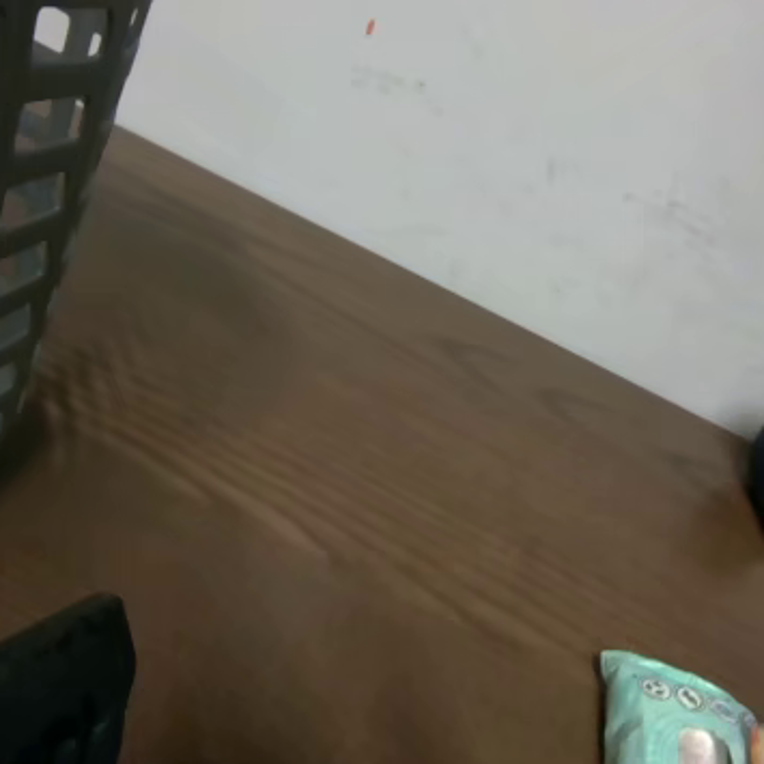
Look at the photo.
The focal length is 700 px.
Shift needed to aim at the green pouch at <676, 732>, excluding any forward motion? 0.090 m right and 0.180 m down.
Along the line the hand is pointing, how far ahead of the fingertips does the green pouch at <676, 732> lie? 0.123 m.
